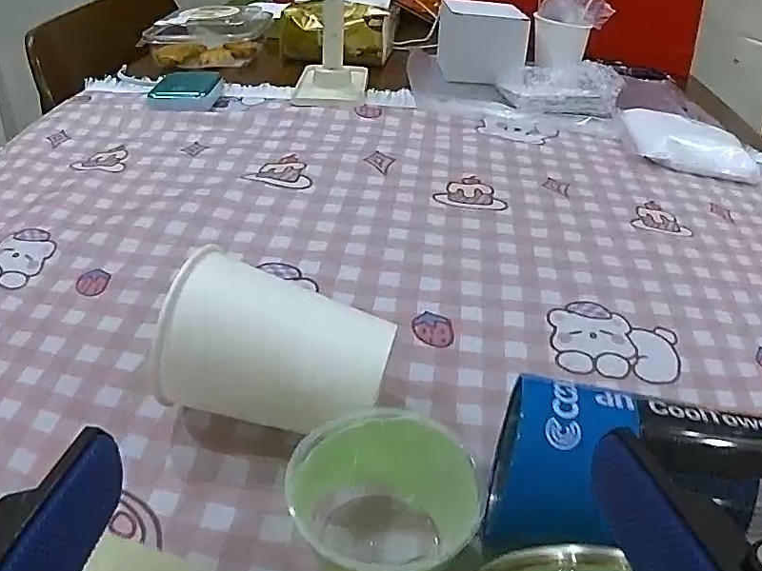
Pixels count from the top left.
The real width of the white paper cup at [252, 346] is roughly 5.9cm.
From the camera's viewpoint, the closer of the blue can and the green cup at [385, 502] is the blue can.
As the crow flies, the blue can at [734, 458] to the green cup at [385, 502] is 13.3cm.
The overall length of the white paper cup at [252, 346] works out to 8.8cm.
The estimated depth of the white paper cup at [252, 346] from the camera is 21.7cm.
